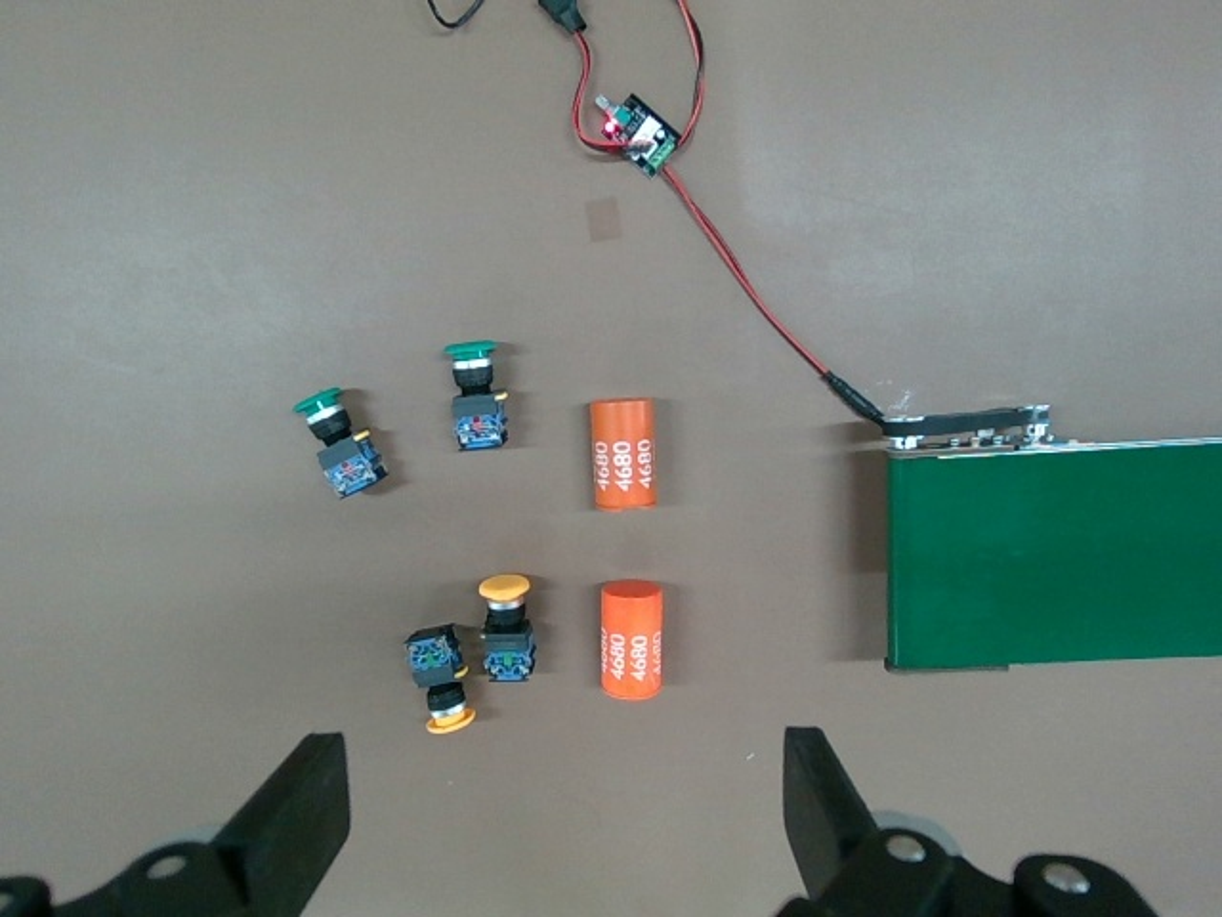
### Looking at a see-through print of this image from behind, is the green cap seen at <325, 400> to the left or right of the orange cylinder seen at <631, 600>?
Right.

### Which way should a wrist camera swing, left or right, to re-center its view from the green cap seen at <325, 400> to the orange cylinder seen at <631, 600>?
Right.

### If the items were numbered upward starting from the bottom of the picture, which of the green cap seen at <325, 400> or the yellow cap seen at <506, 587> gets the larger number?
The green cap.

